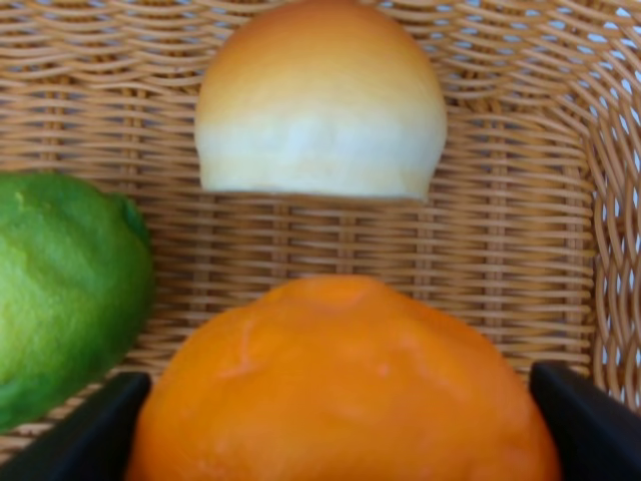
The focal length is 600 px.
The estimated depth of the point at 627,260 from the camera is 8.0 inches.
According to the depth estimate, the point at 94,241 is 5.7 inches from the camera.
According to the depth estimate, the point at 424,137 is 6.2 inches from the camera.
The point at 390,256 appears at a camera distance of 8.4 inches.
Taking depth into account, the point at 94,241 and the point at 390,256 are 4.1 inches apart.
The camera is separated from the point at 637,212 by 7.9 inches.
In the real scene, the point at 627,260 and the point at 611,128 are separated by 1.8 inches, point to point.
